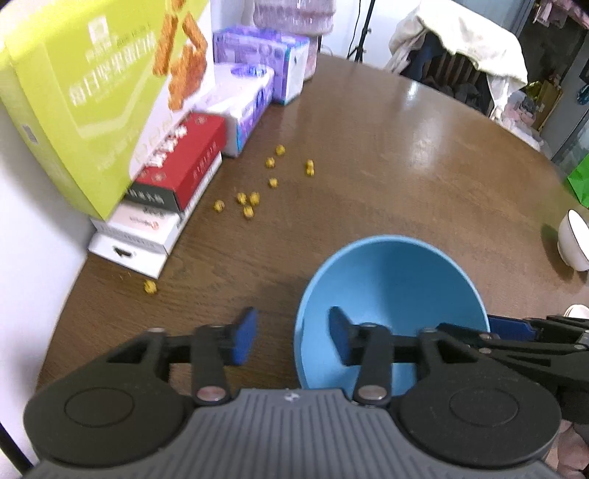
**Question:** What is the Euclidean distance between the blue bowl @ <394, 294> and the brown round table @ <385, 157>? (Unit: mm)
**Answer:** Somewhere around 217mm.

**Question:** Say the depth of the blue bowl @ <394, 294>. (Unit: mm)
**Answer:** Depth: 208mm.

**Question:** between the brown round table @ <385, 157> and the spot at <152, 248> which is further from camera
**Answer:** The brown round table @ <385, 157>, by depth.

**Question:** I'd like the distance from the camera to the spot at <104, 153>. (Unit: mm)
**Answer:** It's roughly 157mm from the lens.

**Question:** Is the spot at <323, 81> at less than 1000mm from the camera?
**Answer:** yep

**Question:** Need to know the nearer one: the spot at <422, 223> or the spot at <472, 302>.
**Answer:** The spot at <472, 302> is closer.

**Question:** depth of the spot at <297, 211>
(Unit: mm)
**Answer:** Approximately 284mm.

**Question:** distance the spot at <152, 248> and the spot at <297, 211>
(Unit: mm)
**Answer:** Looks like 149mm.

